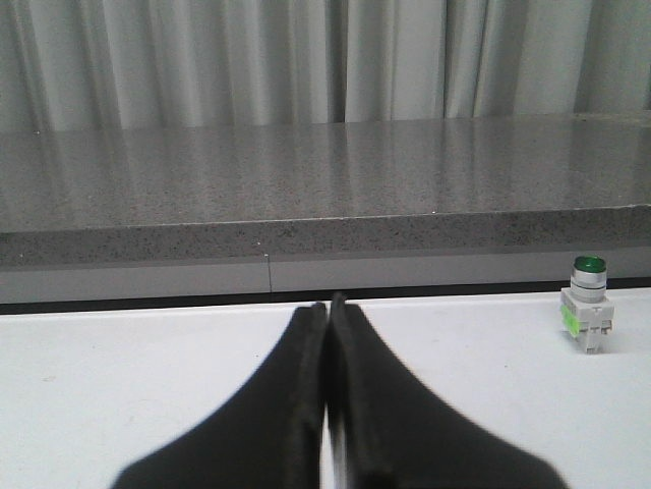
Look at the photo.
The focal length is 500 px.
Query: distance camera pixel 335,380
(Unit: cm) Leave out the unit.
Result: 10.4
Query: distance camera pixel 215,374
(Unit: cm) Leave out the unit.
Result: 43.1
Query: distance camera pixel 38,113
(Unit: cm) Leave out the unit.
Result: 112.3
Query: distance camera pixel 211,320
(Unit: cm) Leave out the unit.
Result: 51.4
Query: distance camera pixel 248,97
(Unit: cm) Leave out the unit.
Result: 110.0
